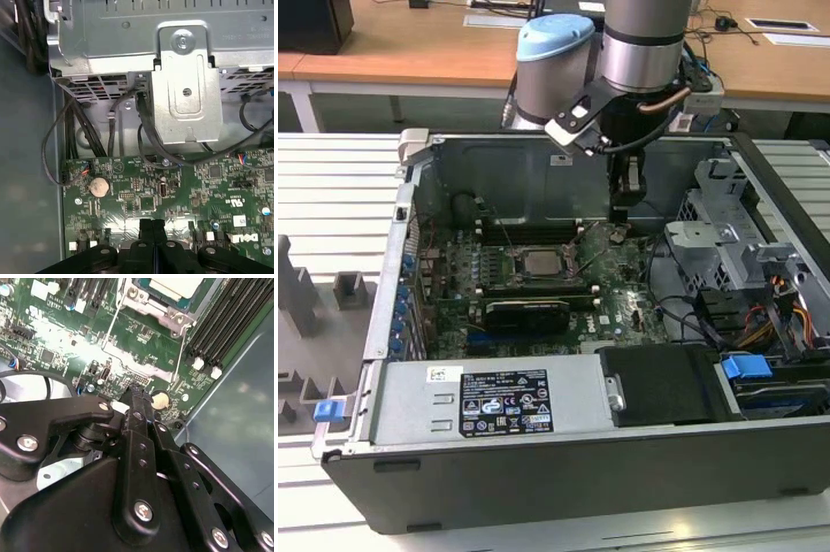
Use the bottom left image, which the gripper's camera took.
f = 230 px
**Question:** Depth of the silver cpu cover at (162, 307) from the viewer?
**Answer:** 192 mm.

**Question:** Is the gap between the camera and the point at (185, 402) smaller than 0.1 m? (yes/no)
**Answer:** No.

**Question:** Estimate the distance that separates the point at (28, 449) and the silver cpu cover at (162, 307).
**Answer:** 172 mm.

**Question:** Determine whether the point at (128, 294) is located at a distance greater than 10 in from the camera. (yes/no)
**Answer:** No.

